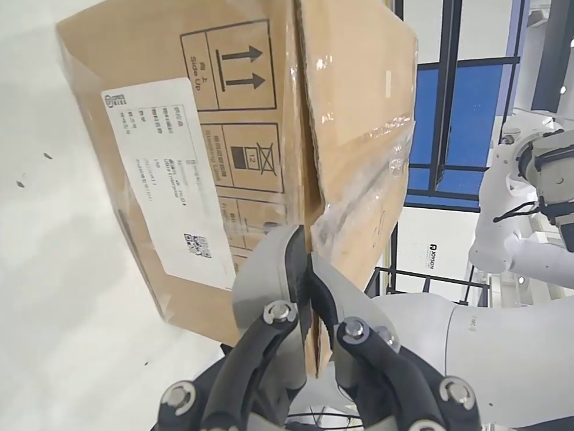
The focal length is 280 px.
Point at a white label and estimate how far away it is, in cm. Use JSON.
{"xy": [155, 117], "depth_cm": 15.0}
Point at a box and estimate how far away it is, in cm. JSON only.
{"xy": [244, 92], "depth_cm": 12.3}
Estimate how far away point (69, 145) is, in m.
0.17
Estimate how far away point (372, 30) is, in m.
0.18
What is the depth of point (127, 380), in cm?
24.0
